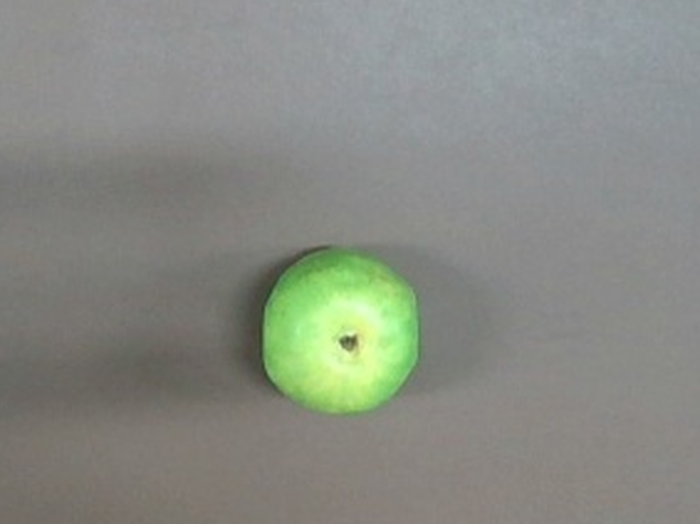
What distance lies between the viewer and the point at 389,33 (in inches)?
18.66

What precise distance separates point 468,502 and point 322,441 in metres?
0.09

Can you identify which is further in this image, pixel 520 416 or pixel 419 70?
pixel 520 416

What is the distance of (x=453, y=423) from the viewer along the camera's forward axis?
0.51 meters

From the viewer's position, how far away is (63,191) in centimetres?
48.2

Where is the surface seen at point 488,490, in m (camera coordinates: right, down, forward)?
(0.075, 0.125, 0.521)

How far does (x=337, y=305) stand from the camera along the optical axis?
17.10 inches

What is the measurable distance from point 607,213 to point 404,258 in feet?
0.35

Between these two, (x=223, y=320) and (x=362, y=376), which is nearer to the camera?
(x=362, y=376)

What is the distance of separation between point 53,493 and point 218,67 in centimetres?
24.5

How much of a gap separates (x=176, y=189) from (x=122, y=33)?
0.08m

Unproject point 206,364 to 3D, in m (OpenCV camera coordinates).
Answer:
(-0.076, 0.054, 0.502)

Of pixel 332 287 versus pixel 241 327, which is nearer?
pixel 332 287

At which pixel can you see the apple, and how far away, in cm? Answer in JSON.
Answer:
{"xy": [345, 334], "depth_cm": 43.5}

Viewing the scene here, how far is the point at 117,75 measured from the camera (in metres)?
0.47

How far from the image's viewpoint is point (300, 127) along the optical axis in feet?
1.58

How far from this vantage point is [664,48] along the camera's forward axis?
1.576 ft

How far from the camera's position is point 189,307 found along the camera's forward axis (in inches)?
19.52
